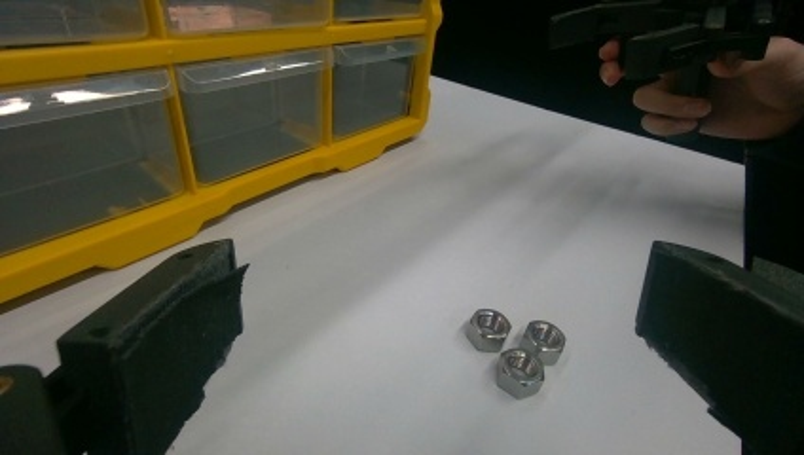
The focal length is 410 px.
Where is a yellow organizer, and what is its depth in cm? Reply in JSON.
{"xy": [124, 169], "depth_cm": 23.5}
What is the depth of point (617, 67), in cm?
32.8
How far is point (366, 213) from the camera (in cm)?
32.3
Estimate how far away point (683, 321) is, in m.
0.078
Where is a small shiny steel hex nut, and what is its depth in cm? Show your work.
Position in the image: (543, 344)
Endpoints: (535, 353), (553, 326)
Size in pixels = √((553 - 535)² + (353 - 326)²) = 32 px
True size ≈ 1.8 cm
Depth = focal length × true size / size in pixels = 410 × 1.8 / 32 = 23.1 cm
